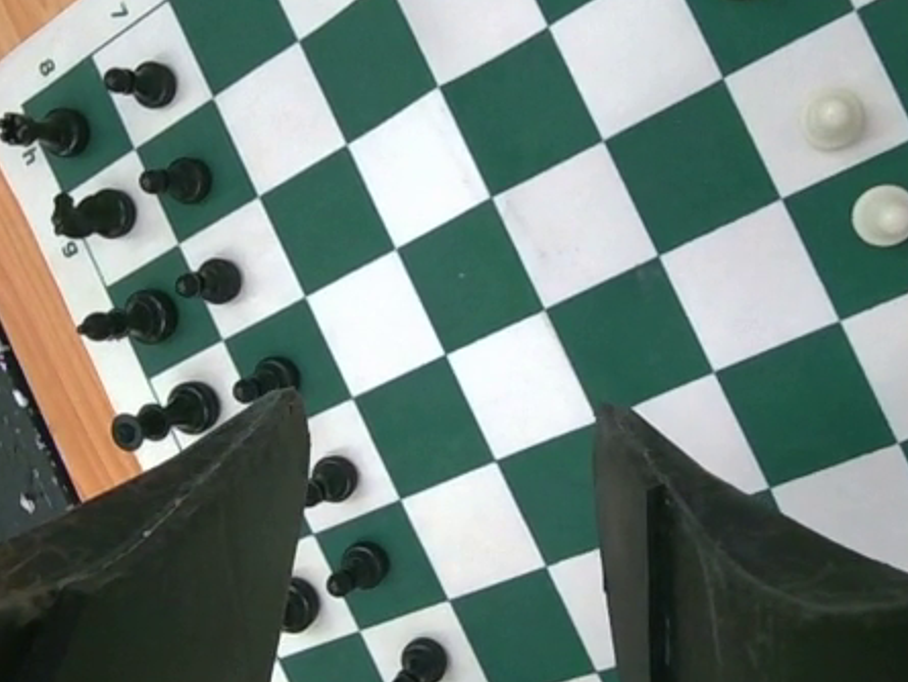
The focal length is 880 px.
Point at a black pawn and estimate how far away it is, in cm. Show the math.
Pixel: (149, 82)
Opposite edges: (105, 84), (176, 84)
Size in the image = 176 - 105 = 71 px
True size ≈ 2.4 cm
Depth = focal length × true size / size in the image = 880 × 2.4 / 71 = 29.7 cm
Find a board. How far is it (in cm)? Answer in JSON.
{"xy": [523, 209], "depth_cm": 26.4}
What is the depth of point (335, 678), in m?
0.309
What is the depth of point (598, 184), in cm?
25.5
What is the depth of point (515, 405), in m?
0.273
